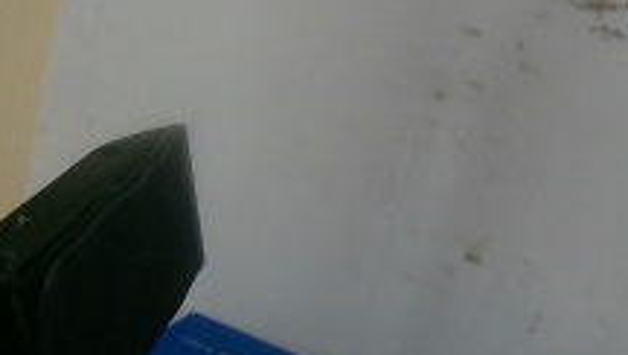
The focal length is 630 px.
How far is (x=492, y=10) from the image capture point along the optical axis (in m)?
0.264

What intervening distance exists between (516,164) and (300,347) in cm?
14.2

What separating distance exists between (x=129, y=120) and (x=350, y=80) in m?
0.123

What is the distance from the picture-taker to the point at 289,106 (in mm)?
308

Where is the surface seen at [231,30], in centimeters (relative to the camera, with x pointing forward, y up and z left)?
(31.4, 7.2, 3.9)

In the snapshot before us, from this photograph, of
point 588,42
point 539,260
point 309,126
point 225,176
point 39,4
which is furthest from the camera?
point 39,4

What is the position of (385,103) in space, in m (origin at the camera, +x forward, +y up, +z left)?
(0.289, 0.034, -0.033)

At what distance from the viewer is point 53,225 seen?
2.86 inches

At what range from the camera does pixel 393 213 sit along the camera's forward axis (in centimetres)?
29.6

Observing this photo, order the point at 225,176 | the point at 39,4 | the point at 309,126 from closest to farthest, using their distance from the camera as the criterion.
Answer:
the point at 309,126
the point at 225,176
the point at 39,4

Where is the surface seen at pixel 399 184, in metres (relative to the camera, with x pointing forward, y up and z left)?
(0.293, -0.003, -0.040)

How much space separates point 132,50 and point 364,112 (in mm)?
128

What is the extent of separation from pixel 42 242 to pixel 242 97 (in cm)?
25.2

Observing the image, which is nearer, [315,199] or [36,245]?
[36,245]

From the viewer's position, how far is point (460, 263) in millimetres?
288

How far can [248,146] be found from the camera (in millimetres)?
320

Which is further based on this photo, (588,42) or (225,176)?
(225,176)

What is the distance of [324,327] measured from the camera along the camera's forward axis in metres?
0.320

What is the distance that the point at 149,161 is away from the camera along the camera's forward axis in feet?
0.279

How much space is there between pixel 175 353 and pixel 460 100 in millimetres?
173

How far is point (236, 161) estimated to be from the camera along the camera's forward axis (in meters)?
0.324

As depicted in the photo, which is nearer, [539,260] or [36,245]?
[36,245]

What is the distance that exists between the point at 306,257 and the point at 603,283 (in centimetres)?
14.0
